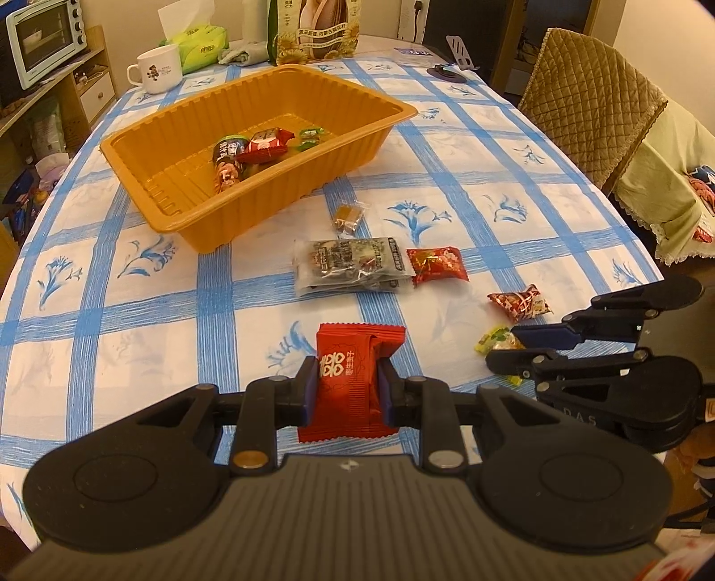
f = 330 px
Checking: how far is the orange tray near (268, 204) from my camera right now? 26.5 centimetres.
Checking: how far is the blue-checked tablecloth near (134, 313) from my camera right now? 21.9 centimetres.
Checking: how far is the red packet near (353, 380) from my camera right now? 13.8 centimetres.
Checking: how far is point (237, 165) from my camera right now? 29.8 centimetres.
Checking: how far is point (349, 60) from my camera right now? 58.5 centimetres.
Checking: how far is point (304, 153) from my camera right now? 23.6 centimetres.
